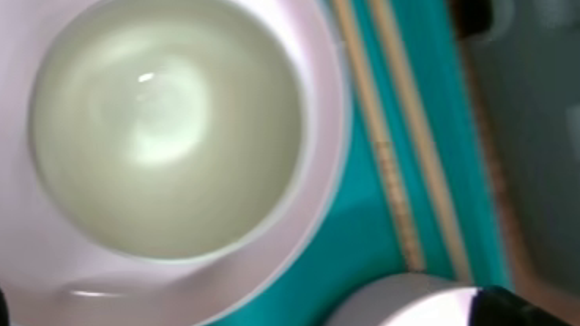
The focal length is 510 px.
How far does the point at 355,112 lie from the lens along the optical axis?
25.5 centimetres

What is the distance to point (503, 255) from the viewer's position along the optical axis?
30.7 cm

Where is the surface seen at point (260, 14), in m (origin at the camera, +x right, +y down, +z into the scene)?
(-0.013, -0.066, 0.222)

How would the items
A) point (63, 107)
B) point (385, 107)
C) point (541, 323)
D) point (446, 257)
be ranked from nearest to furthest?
point (541, 323) < point (63, 107) < point (385, 107) < point (446, 257)

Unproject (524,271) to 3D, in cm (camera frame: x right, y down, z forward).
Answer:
(13.4, 6.2, 31.5)

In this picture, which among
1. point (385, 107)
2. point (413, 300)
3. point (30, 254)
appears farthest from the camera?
point (385, 107)

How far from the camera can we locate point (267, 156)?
0.507ft

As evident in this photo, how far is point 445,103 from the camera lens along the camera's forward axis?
0.860 feet

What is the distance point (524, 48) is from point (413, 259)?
118 mm

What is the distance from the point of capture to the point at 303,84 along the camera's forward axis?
0.235 meters

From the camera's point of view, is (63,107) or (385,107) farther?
(385,107)

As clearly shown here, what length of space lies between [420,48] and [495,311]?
18.5 cm

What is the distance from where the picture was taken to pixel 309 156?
9.44 inches

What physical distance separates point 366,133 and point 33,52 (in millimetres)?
158

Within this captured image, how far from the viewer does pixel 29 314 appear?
0.205 metres

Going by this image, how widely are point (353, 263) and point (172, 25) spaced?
17.2cm

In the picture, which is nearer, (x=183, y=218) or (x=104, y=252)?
(x=183, y=218)

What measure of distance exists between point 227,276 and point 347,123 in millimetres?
88

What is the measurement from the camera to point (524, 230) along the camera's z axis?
1.001 feet

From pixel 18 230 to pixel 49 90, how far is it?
0.347ft

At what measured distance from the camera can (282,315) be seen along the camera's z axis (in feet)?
0.861

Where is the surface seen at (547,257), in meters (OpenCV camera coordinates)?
(0.141, 0.051, 0.300)

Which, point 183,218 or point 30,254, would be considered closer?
point 183,218
